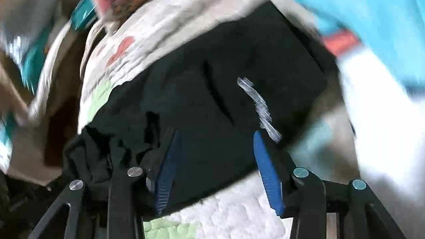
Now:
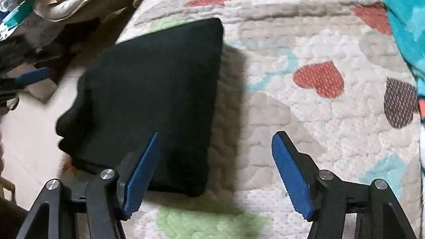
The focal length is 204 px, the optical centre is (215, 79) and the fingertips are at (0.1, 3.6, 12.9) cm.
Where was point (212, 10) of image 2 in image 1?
[122, 61]
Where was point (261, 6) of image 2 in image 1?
[152, 35]
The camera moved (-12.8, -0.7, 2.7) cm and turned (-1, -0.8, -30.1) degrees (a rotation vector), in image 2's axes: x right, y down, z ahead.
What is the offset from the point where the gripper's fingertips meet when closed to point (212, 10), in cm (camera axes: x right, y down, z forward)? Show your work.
In image 1: (122, 61)
Lens distortion: too large to triangulate
Estimated depth: about 33.9 cm
Right of the camera: about -0.5 cm
Down from the camera: about -11.9 cm
Offset = (right, down, depth) - fingertips = (-0.5, -11.9, 33.9) - (0.1, 3.6, 12.9) = (-0.6, -15.5, 21.0) cm
Is that point where the fingertips would close? no
